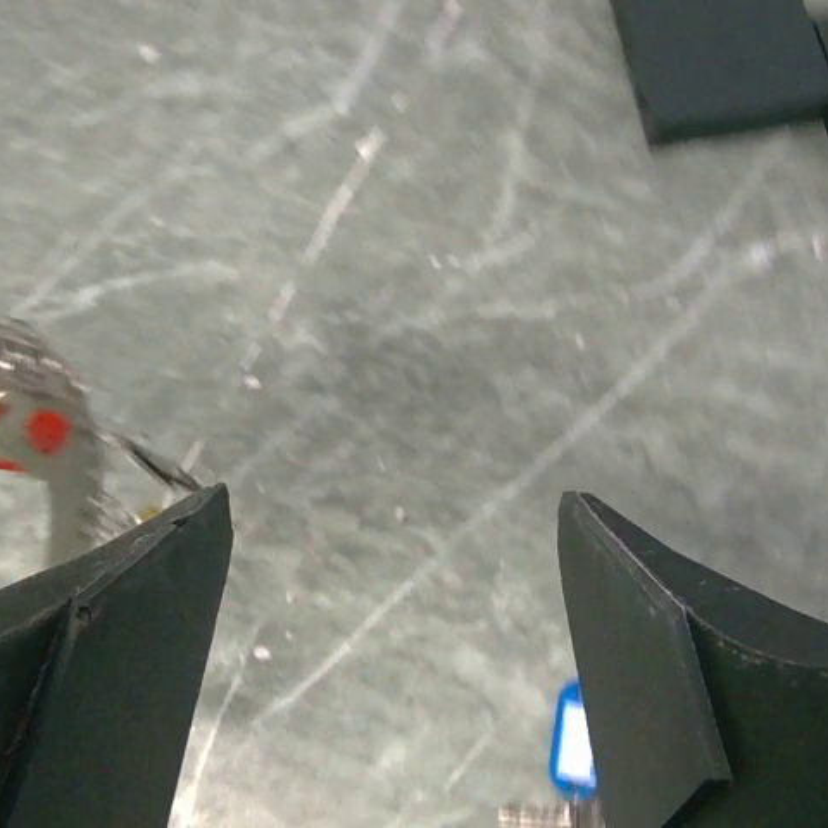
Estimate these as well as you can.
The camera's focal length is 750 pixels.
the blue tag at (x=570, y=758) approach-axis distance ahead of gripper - 1.3 cm
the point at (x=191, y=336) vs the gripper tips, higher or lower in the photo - higher
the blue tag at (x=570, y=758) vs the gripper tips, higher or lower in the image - lower
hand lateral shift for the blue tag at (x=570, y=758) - 7.0 cm right
